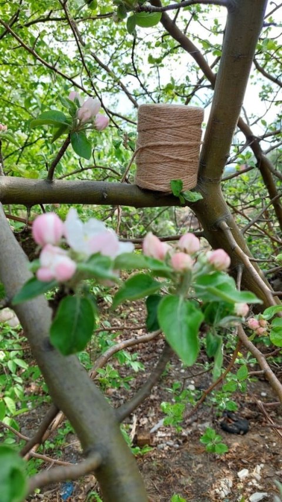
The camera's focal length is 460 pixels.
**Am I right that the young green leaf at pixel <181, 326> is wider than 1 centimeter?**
Yep

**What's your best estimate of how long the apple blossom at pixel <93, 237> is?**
4.8 centimeters

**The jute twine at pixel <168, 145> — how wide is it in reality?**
10.2 centimeters

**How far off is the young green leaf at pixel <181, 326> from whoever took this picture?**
31.7 centimeters

